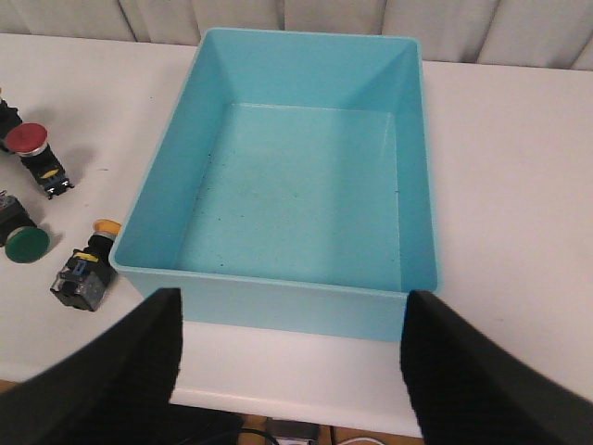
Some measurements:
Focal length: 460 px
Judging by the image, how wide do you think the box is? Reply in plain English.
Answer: Roughly 23.6cm.
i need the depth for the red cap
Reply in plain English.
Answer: That's 45.2cm.
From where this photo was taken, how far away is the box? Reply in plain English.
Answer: Approximately 48.3cm.
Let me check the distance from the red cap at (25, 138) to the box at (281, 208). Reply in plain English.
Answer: 26.1cm
